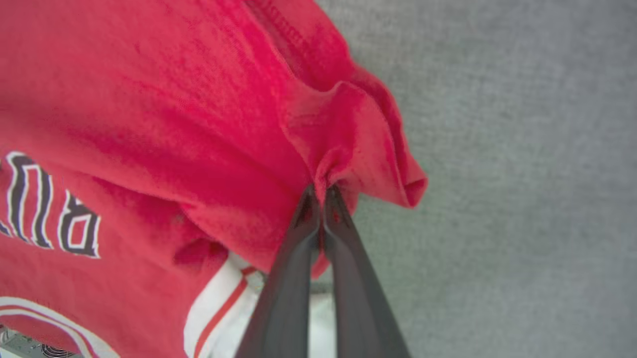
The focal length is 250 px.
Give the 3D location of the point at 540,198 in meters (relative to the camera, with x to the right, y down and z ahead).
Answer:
(0.104, 0.010, 0.109)

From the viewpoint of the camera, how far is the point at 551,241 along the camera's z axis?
11.5 centimetres

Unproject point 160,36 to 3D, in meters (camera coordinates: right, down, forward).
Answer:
(-0.064, -0.058, 0.097)

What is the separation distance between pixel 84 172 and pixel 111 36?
0.063m

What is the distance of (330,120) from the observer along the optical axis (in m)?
0.099

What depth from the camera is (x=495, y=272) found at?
4.78 inches

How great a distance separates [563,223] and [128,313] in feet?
0.795

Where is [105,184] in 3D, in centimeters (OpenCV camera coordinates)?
(-10.0, 0.4, 11.2)

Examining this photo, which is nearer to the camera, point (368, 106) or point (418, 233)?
point (368, 106)

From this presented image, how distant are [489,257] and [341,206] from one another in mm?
90

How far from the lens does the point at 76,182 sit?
11.2cm

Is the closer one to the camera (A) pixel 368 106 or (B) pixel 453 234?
(A) pixel 368 106

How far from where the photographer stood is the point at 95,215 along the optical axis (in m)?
0.121

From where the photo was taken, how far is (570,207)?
0.359ft

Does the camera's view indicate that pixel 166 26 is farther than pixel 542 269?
No

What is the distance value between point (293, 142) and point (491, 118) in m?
0.084

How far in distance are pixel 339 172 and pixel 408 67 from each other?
4.9 cm

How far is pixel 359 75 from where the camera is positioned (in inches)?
3.72

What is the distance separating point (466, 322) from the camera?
13.3 cm

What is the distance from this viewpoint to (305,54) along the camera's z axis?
0.314 feet
